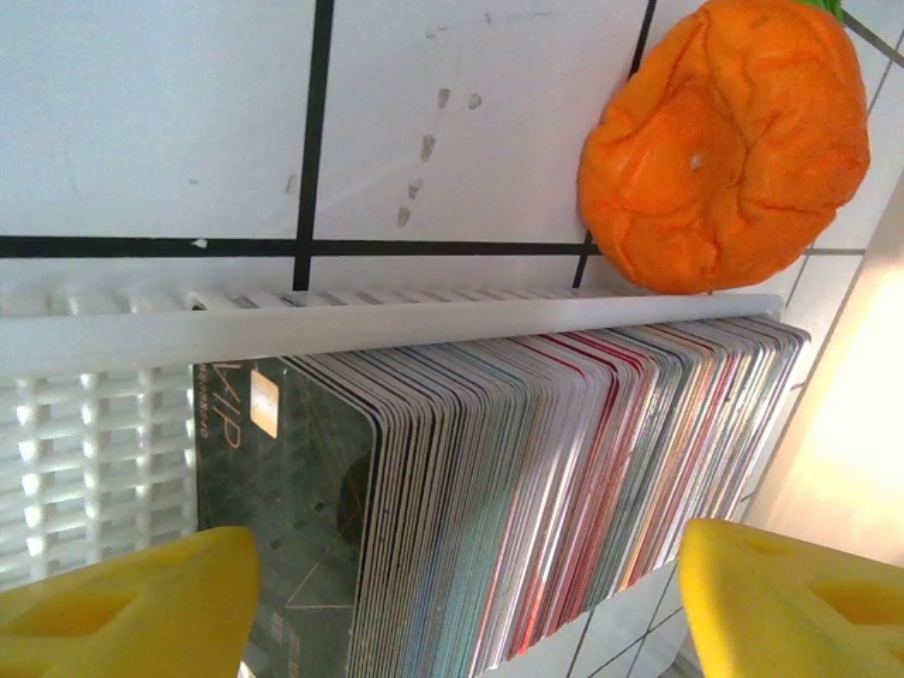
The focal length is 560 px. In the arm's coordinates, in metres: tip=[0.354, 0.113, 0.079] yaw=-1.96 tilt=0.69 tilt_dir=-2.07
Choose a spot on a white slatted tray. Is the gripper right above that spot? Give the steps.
White slatted tray: pixel (85, 424)
Spot straight below the gripper: (435, 523)
Offset right in the picture ~ -0.042 m
Offset up in the picture ~ 0.009 m
Picture right, in the arm's axes = (cos(yaw), sin(yaw)) = (cos(-1.96), sin(-1.96)) = (-0.379, -0.925)
Picture up, in the arm's axes = (-sin(yaw), cos(yaw)) = (0.925, -0.379)
Move = offset right * picture right + offset up * picture up = -0.042 * (-0.379, -0.925) + 0.009 * (0.925, -0.379) = (0.024, 0.035) m
Target = tip + move = (0.354, 0.113) + (0.024, 0.035) = (0.378, 0.148) m
Length of the move = sqrt(0.024**2 + 0.035**2) = 0.042 m
Lined up (within 0.02 m)? 0.042 >= 0.02, so no
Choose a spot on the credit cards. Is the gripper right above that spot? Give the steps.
Credit cards: pixel (565, 466)
Spot straight below the gripper: (435, 523)
Offset right in the picture ~ 0.035 m
Offset up in the picture ~ -0.007 m (measured in the arm's xy plane; from this camera angle, the point appears above the landing spot)
Picture right, in the arm's axes = (cos(yaw), sin(yaw)) = (cos(-1.96), sin(-1.96)) = (-0.379, -0.925)
Picture up, in the arm's axes = (-sin(yaw), cos(yaw)) = (0.925, -0.379)
Move = offset right * picture right + offset up * picture up = 0.035 * (-0.379, -0.925) + (-0.007) * (0.925, -0.379) = (-0.020, -0.030) m
Target = tip + move = (0.354, 0.113) + (-0.020, -0.030) = (0.334, 0.083) m
Length of the move = sqrt((-0.020)**2 + (-0.030)**2) = 0.036 m
Lined up (within 0.02 m)? 0.036 >= 0.02, so no
